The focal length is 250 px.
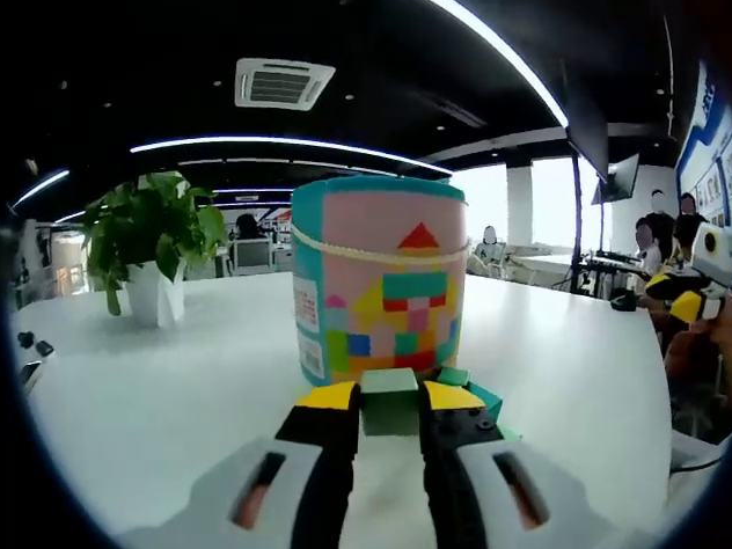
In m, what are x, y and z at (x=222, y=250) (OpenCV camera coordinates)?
(-1.788, -0.298, 2.653)

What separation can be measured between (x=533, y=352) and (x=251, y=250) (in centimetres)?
262.2

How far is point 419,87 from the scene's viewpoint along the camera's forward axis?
231.9 centimetres

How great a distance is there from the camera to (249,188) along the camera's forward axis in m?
5.490

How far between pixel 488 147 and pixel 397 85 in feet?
8.115

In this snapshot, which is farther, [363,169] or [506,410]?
[363,169]

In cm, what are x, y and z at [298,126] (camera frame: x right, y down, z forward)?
(-113.5, -237.7, 331.5)

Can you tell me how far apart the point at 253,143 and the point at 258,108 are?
4.745 feet

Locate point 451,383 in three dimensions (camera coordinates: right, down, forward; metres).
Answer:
(0.074, 0.097, 0.190)

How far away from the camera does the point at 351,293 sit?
0.193 metres

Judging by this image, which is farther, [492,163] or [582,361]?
[492,163]

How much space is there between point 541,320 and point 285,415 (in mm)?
472

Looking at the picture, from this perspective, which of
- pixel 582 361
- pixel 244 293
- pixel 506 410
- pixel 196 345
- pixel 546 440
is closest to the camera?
pixel 546 440

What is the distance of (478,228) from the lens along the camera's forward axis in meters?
4.864

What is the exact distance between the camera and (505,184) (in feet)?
13.920

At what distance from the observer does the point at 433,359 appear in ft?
0.692

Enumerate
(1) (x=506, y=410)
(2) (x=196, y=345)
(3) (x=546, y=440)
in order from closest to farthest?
1. (3) (x=546, y=440)
2. (1) (x=506, y=410)
3. (2) (x=196, y=345)

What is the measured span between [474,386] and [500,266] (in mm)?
3424

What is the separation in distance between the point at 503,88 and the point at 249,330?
11.278 feet

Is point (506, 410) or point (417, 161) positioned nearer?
point (506, 410)

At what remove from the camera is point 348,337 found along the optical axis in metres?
0.200

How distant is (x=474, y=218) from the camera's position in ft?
16.209

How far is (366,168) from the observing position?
18.436 ft
